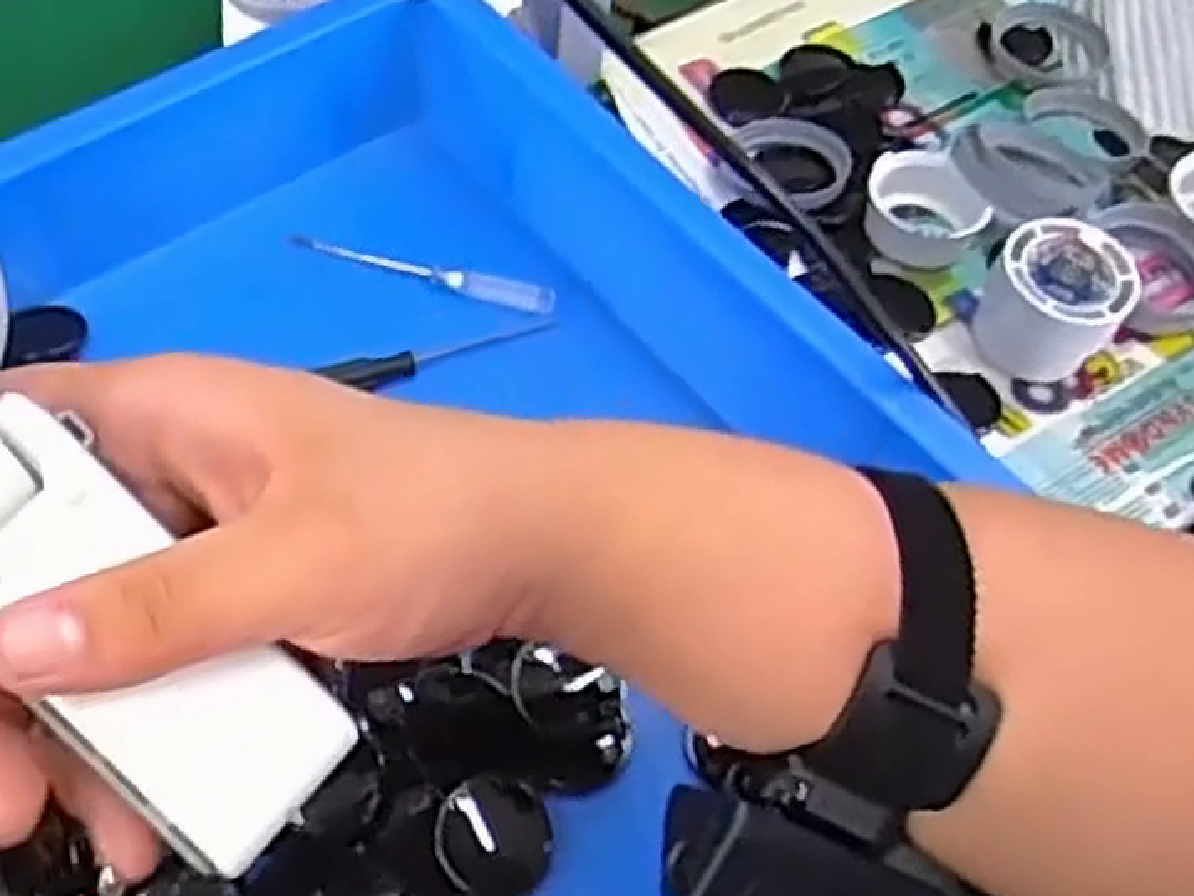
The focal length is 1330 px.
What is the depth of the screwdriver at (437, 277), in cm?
58.3
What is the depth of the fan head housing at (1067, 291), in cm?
56.4
